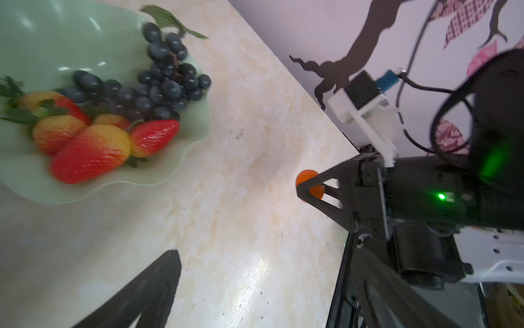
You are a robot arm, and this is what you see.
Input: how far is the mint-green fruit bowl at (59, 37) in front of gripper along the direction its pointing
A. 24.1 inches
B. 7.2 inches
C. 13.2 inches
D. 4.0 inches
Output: B
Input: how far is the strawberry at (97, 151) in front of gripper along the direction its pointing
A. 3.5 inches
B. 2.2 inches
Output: A
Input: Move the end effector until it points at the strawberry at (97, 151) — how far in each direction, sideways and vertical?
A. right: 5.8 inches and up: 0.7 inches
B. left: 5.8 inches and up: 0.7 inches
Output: B
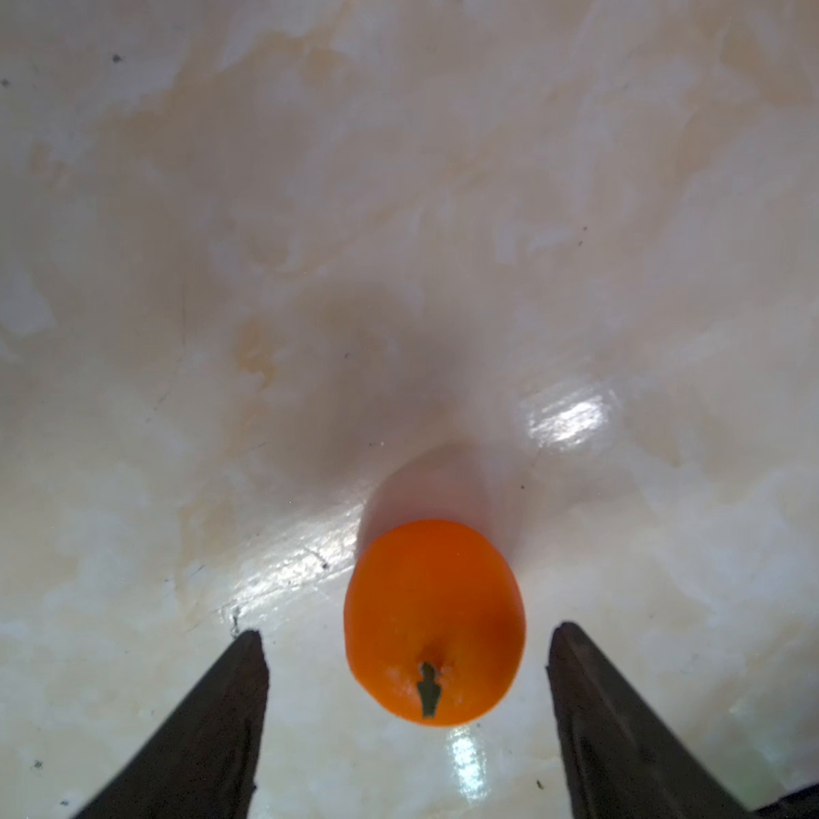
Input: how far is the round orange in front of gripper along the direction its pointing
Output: 0.2 inches
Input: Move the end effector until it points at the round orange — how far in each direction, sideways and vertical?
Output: Right: 0.2 inches and up: 0.3 inches
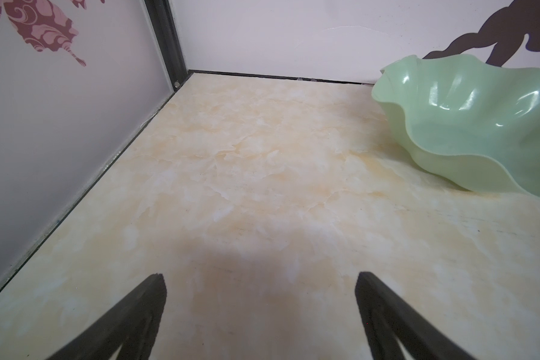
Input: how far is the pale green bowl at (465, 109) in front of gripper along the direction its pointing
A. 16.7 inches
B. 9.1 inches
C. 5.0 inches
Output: B
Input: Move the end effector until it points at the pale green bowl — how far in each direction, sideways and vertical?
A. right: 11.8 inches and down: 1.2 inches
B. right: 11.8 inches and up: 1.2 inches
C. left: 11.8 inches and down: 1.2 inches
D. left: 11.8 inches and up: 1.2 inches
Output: B
